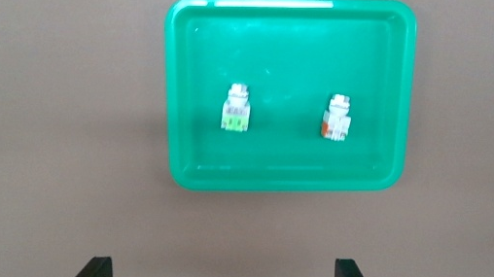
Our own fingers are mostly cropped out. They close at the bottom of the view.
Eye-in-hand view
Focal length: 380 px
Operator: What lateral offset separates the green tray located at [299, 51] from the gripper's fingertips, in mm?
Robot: 80 mm right
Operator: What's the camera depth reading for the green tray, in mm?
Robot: 528 mm
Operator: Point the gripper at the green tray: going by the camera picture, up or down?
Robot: up
